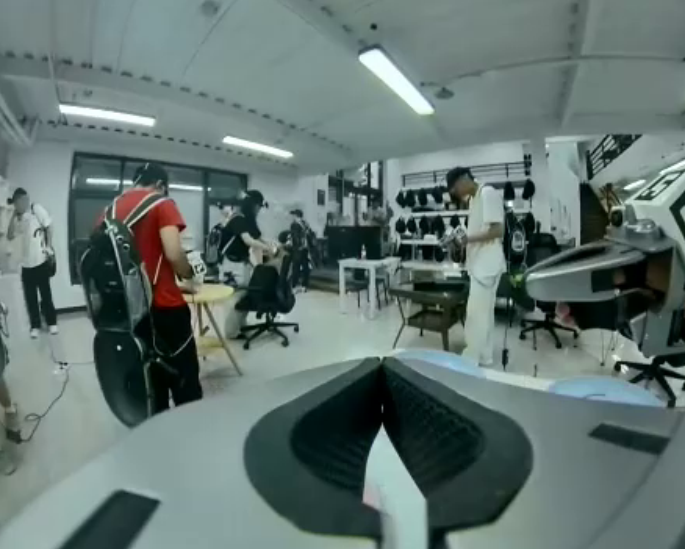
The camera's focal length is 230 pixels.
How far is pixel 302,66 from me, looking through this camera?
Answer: 1.914 m.
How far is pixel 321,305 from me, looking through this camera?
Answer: 3.790 m.
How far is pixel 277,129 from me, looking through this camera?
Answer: 3.260 m.
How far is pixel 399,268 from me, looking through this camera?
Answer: 3.482 m.
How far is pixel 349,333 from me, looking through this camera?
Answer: 2.724 m.
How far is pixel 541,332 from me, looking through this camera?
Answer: 2.143 m.
